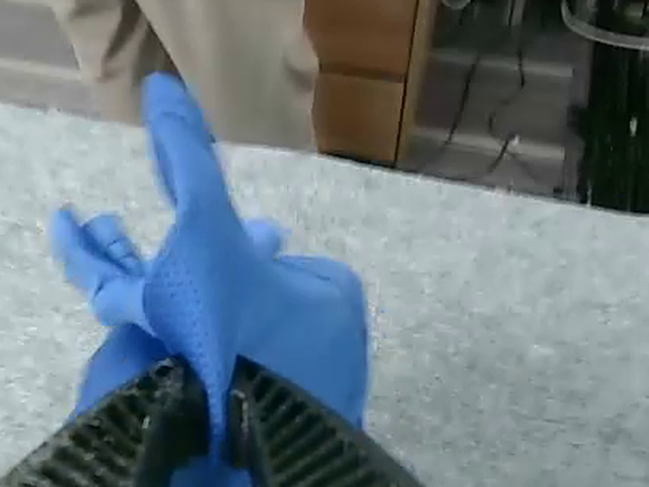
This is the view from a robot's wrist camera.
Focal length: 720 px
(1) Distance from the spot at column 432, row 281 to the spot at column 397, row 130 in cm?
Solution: Roughly 75.1 cm.
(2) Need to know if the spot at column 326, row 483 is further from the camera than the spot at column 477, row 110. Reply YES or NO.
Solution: NO.
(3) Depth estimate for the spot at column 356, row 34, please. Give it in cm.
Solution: I'd estimate 101.9 cm.
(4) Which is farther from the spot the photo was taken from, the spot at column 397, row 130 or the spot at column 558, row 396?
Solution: The spot at column 397, row 130 is deeper.
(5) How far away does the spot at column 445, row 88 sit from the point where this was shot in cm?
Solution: Looks like 132.6 cm.
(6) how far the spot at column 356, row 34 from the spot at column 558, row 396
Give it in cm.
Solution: roughly 73.1 cm
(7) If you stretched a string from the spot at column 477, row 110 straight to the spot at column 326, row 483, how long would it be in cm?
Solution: Roughly 125.2 cm.
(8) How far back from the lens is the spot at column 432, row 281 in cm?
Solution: That's 43.2 cm.
